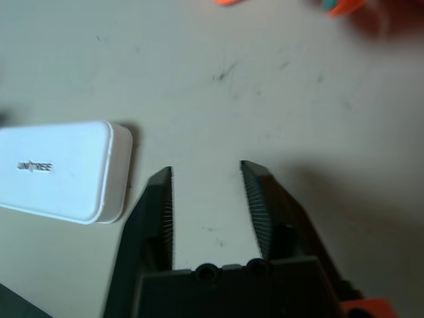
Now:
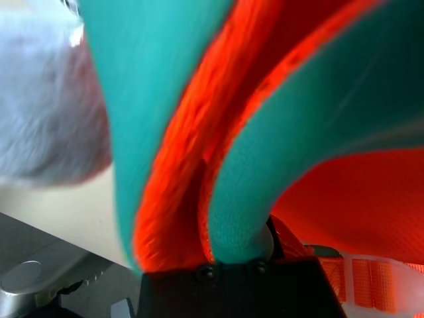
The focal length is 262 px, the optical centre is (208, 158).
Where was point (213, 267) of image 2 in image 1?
moved
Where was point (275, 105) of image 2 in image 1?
out of view
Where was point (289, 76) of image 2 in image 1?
out of view
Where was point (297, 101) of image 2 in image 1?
out of view
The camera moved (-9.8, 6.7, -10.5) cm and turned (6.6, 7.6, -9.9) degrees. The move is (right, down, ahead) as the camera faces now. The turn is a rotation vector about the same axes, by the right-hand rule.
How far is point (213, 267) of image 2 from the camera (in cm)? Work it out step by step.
In image 1: it moved, so can't triangulate
Estimated depth ≈ 7.6 cm
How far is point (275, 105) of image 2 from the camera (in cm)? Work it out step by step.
In image 1: out of view, so can't triangulate
Estimated depth ≈ 5.8 cm
